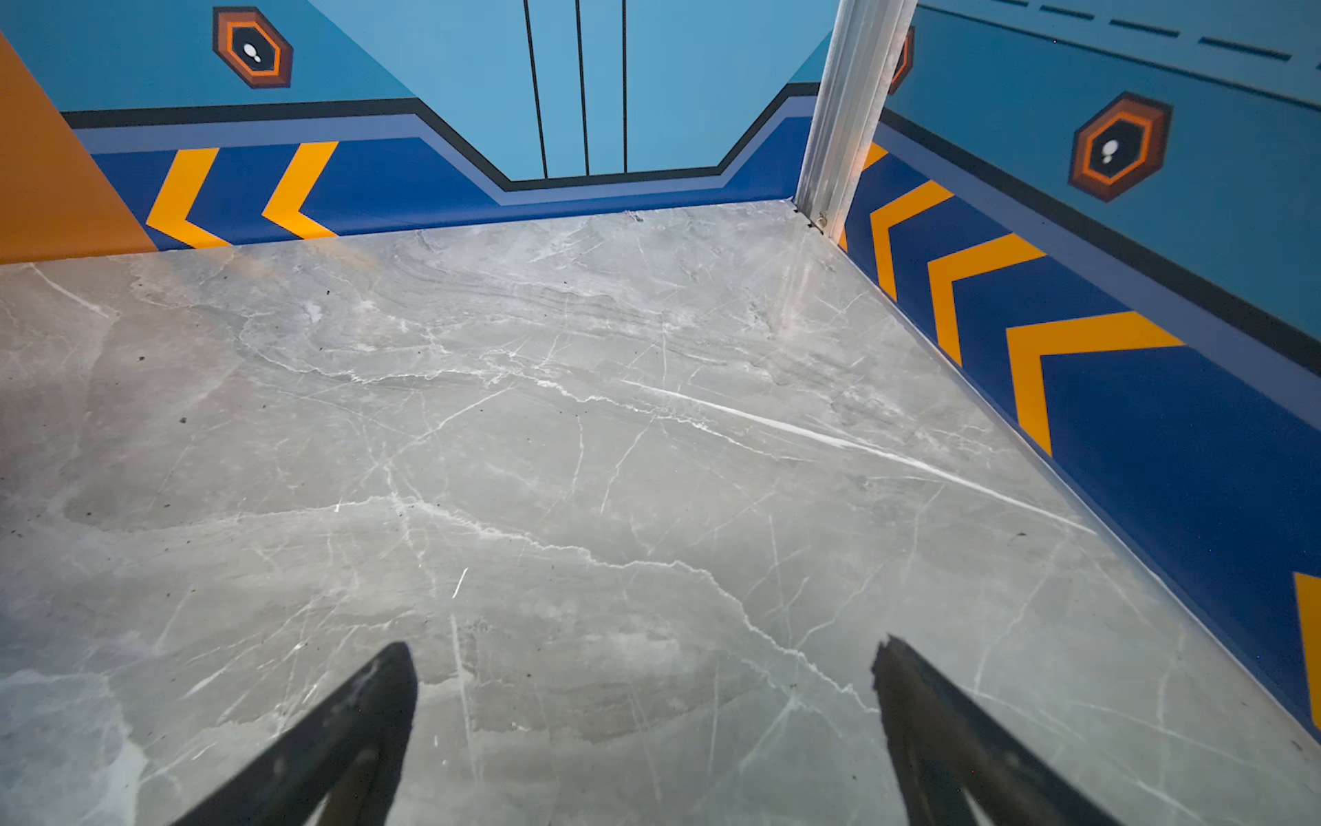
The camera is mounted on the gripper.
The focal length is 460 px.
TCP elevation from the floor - 8 cm
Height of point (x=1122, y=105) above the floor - 12 cm
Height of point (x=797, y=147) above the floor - 3 cm
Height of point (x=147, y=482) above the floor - 0 cm
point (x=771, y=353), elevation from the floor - 0 cm
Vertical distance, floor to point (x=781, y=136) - 4 cm
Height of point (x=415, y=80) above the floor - 9 cm
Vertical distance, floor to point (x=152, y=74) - 10 cm
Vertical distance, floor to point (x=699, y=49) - 10 cm
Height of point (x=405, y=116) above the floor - 7 cm
